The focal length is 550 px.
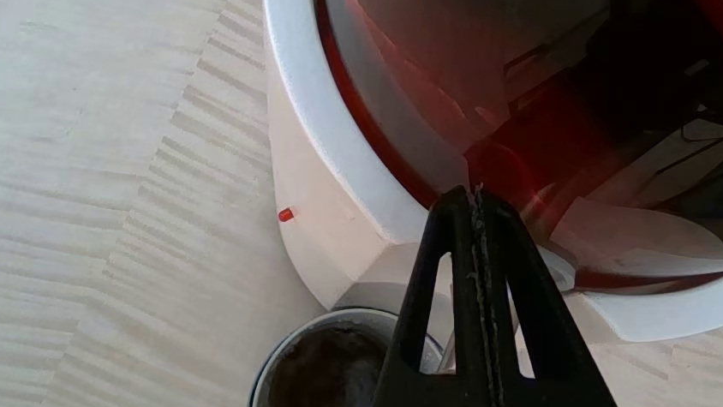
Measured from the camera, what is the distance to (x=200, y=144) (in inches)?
14.82

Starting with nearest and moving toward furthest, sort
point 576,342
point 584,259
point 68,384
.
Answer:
point 576,342
point 584,259
point 68,384

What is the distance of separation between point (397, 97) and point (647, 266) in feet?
0.259

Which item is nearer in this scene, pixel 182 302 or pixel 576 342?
pixel 576 342

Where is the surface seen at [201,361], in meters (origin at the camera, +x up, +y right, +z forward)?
(-0.096, -0.096, 0.342)

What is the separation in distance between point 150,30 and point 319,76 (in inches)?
11.56

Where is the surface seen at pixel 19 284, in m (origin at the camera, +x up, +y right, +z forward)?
(-0.049, -0.202, 0.347)

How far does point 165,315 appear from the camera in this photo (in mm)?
348

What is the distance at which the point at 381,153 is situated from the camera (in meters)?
0.143

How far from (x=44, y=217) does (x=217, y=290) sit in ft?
0.376

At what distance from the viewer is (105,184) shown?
366 millimetres

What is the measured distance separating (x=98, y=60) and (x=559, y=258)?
0.351 metres

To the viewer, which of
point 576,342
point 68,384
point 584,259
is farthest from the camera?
point 68,384

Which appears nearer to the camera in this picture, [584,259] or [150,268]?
[584,259]

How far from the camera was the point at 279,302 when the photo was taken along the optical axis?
0.351m

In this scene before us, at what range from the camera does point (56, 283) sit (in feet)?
1.146

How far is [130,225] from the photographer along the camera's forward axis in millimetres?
361

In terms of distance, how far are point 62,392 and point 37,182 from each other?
0.129m

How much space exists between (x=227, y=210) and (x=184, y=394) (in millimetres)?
116

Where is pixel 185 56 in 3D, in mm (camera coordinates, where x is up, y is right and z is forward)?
(98, -117, 392)

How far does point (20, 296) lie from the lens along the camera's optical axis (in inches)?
13.62

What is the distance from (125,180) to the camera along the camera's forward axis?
368 millimetres

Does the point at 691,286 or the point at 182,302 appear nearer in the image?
the point at 691,286
